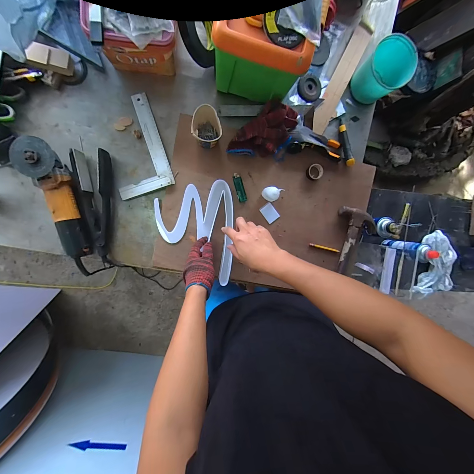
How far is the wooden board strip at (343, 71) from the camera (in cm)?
63.2
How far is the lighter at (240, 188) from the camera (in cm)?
60.8
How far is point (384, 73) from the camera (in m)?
0.543
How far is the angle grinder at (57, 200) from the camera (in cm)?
52.1
